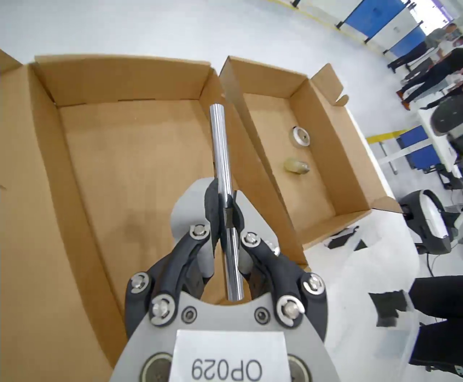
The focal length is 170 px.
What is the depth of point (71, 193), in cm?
16.7
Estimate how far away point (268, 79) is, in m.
0.342
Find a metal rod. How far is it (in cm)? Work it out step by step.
Position in the image: (229, 239)
Endpoints: (217, 104), (235, 301)
Size in pixels = √((235 - 217)² + (301 - 104)²) = 198 px
Physical size ≈ 14.9 cm
Depth = focal length × physical size / size in pixels = 170 × 14.9 / 198 = 12.8 cm
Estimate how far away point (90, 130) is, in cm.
21.1
